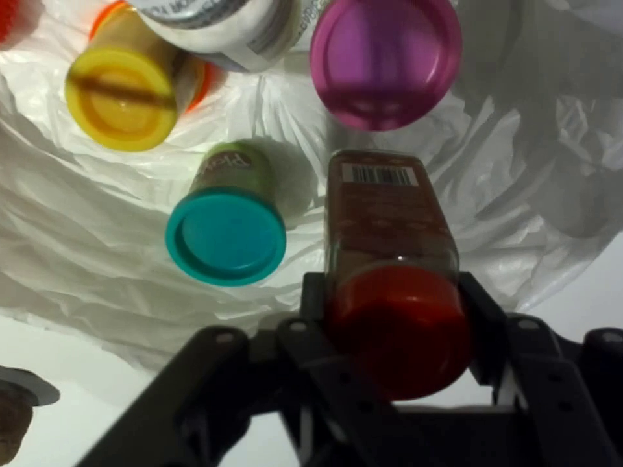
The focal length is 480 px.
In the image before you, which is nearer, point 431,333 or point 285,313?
point 431,333

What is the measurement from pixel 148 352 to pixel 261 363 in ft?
0.358

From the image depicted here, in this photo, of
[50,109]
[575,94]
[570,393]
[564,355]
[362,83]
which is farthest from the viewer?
[50,109]

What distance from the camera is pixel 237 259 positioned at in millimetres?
211

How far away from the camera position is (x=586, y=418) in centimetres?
8.5

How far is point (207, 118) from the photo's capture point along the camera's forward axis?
22.1cm

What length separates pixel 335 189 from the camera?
18.2 centimetres

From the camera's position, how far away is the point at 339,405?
0.288 feet

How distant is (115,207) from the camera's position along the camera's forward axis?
0.779 ft

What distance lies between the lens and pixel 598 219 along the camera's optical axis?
18.0cm

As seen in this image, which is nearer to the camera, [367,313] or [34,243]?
[367,313]

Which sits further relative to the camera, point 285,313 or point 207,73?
point 285,313

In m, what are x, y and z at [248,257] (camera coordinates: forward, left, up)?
(0.210, 0.028, -0.011)

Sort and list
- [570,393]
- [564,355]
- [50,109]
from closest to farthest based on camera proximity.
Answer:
1. [570,393]
2. [564,355]
3. [50,109]

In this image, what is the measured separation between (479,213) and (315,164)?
0.263 feet

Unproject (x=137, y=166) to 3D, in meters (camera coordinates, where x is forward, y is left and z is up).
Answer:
(0.232, 0.086, 0.033)

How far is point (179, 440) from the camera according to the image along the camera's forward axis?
0.279ft

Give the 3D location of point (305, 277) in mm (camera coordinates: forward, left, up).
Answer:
(160, 2, -15)

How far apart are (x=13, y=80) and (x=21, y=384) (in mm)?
220

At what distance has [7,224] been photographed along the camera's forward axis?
196mm

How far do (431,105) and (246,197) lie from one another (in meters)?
0.077

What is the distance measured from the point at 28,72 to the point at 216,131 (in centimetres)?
8.4

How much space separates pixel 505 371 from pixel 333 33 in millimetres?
114
